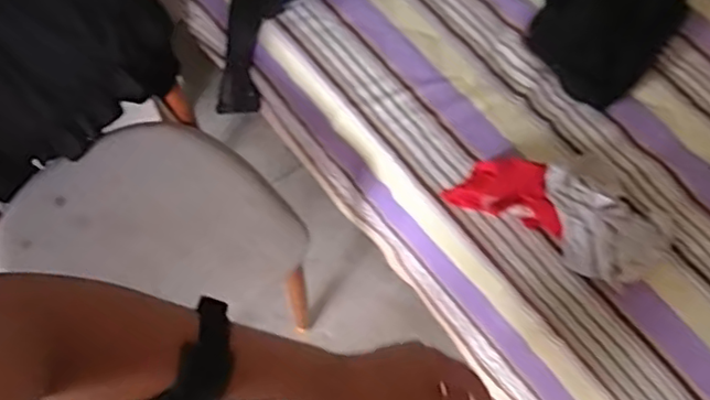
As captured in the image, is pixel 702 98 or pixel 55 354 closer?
pixel 55 354

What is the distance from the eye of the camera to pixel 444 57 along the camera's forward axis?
1.28 m

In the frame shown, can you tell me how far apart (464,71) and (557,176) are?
0.29 metres

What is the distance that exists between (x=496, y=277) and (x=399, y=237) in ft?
0.76

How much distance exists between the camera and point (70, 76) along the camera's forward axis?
3.568 feet

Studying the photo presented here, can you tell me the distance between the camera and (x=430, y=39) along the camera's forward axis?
1.32 metres

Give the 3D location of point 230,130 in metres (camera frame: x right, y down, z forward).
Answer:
(-0.325, -0.174, 1.748)

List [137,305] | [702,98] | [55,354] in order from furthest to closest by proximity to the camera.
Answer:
1. [702,98]
2. [137,305]
3. [55,354]

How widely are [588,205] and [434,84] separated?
35.8 centimetres

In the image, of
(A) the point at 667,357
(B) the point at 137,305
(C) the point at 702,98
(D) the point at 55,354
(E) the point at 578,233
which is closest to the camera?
(D) the point at 55,354

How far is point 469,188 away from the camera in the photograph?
1124 mm

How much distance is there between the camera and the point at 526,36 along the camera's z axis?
1.30m

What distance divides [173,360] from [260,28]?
1.07 m

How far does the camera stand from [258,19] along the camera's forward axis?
1.39 meters

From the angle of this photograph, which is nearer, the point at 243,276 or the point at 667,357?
the point at 667,357

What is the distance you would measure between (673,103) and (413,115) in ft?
1.53

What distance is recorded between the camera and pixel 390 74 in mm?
1277

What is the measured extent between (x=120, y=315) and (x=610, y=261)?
2.847 ft

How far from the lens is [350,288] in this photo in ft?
5.00

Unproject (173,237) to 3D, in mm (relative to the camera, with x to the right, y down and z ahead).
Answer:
(-313, 67, 1129)

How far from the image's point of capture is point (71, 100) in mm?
1114

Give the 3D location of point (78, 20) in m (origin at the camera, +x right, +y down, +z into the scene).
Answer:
(-0.427, -0.272, 1.050)
